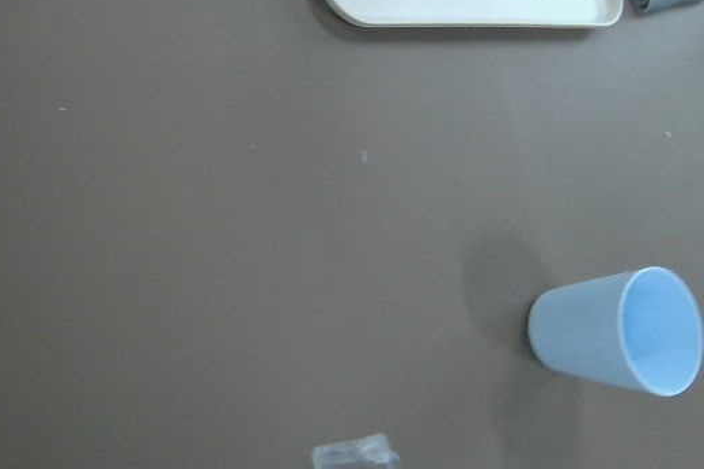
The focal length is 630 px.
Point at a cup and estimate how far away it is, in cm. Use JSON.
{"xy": [605, 348], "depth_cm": 38.5}
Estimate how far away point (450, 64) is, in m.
0.47
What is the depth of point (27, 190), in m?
0.33
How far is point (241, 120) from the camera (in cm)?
39.0
